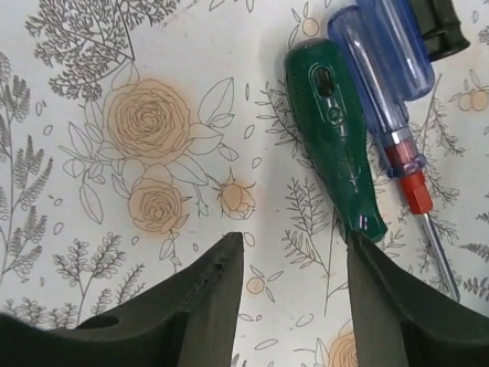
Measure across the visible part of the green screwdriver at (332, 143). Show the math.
Actual size ≈ 2.8 cm
Opposite edges: (307, 151), (366, 134)
Size in the image = sqrt((366 - 307)^2 + (151 - 134)^2) = 61 px
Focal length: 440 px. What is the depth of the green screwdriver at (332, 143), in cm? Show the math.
Distance from the camera = focal length * actual size / size in the image = 440 * 2.8 / 61 = 20.2 cm
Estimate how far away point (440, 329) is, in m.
0.067
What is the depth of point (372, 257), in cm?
11.3
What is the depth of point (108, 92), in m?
0.200
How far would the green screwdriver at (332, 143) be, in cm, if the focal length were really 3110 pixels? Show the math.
Distance from the camera = focal length * actual size / size in the image = 3110 * 2.8 / 61 = 142.8 cm
